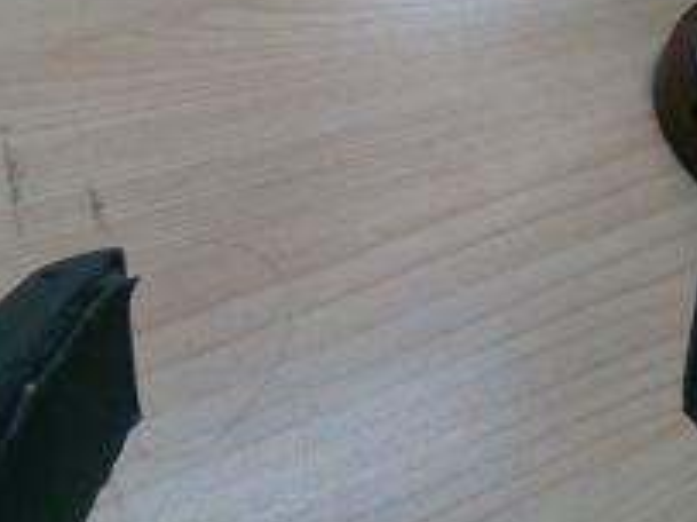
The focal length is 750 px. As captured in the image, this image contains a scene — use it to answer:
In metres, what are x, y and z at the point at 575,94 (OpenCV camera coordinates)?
(0.071, -0.053, 0.235)

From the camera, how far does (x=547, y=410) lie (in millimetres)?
182

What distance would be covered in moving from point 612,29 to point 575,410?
0.455 ft

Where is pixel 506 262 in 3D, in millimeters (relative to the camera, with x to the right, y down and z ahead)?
(43, 0, 203)

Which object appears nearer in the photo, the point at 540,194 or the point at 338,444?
the point at 338,444

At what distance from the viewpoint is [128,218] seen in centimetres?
20.3

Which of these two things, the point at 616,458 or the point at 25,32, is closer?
the point at 616,458

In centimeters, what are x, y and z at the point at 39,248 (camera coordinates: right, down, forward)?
(-8.2, -0.3, 19.6)

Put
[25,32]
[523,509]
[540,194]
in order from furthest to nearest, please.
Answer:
[25,32]
[540,194]
[523,509]

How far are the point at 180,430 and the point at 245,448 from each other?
1.6 centimetres

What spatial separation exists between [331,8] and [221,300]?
0.114 metres

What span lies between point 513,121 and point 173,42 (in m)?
0.110

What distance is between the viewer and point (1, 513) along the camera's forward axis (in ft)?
0.216

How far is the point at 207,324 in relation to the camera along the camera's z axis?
0.188 m

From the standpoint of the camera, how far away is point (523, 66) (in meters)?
0.240

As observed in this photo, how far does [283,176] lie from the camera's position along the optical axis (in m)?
0.213

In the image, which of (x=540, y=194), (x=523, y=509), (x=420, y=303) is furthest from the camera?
(x=540, y=194)

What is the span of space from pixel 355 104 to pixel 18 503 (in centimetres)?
17.8

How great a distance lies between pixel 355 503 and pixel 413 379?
33mm

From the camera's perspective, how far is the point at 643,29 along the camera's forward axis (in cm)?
25.3

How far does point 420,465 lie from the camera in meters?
0.173

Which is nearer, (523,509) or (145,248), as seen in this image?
(523,509)

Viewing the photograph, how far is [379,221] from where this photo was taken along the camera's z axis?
20.7 cm
